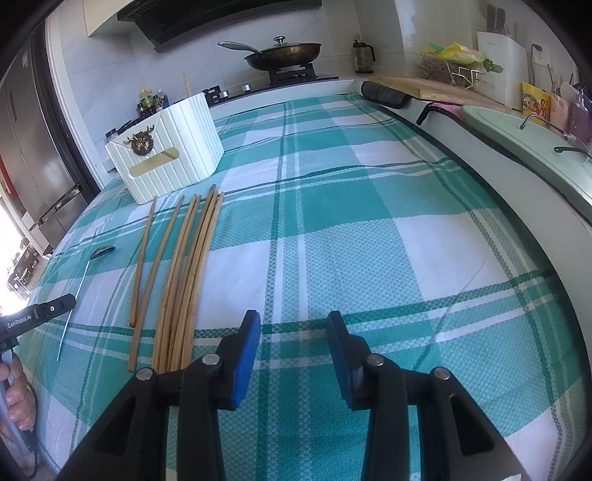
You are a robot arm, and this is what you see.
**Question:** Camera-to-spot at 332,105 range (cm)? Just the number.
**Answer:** 48.5

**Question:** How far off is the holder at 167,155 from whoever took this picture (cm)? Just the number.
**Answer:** 26.1

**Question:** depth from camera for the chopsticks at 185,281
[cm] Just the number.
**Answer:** 16.8

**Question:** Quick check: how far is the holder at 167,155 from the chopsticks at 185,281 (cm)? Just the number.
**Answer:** 20.6

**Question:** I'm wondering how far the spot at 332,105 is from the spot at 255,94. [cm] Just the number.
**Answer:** 26.2

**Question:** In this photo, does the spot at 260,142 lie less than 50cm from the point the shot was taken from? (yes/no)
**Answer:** yes

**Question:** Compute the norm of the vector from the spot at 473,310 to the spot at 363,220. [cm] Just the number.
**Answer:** 11.0

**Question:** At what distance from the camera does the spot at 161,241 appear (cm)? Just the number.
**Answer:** 21.6

